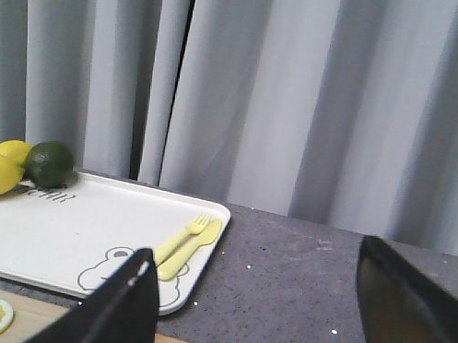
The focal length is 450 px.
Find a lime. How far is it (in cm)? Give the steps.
Location: (49, 159)
Edge pixels: (48, 141), (48, 187)
Size in the image = 187 − 141 = 46 px
Physical size ≈ 6.8 cm
Distance = focal length × physical size ÷ size in the image = 450 × 6.8 ÷ 46 = 66.5 cm
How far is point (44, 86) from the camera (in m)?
0.746
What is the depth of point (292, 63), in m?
0.672
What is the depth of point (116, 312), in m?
0.083
